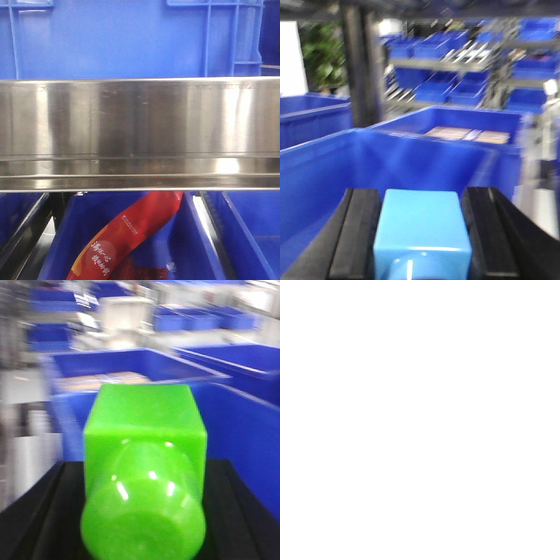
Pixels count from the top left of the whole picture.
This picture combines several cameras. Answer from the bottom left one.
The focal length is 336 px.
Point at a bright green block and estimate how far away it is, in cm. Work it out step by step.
Location: (145, 422)
Endpoints: (85, 473), (204, 474)
Span in the image = sqrt((204 - 85)^2 + (474 - 473)^2) = 119 px
True span: about 3.3 cm
Depth = focal length * true span / span in the image = 336 * 3.3 / 119 = 9.3 cm
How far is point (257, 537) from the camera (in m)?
0.076
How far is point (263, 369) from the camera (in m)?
1.157
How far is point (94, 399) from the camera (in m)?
0.621
